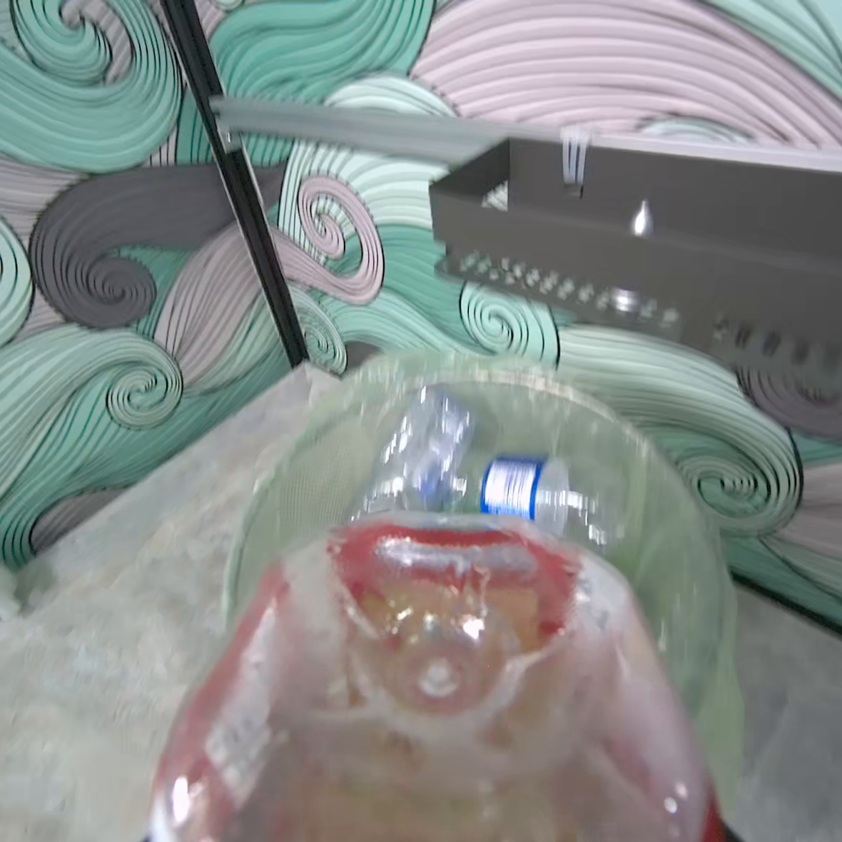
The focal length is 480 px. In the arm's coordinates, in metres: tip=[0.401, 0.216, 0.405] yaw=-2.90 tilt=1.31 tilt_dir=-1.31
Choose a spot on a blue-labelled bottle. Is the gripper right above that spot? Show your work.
Blue-labelled bottle: at (518, 487)
Spot straight below the gripper: below the picture
Offset right in the picture ~ 0.050 m
Offset up in the picture ~ 0.184 m
Picture right, in the arm's axes = (cos(yaw), sin(yaw)) = (cos(-2.90), sin(-2.90)) = (-0.971, -0.239)
Picture up, in the arm's axes = (-sin(yaw), cos(yaw)) = (0.239, -0.971)
Move = offset right * picture right + offset up * picture up = 0.050 * (-0.971, -0.239) + 0.184 * (0.239, -0.971) = (-0.005, -0.191) m
New position = tip + move = (0.401, 0.216) + (-0.005, -0.191) = (0.396, 0.025) m
Length of the move = sqrt((-0.005)**2 + (-0.191)**2) = 0.191 m
Lined up (within 0.02 m)? 0.191 >= 0.02, so no
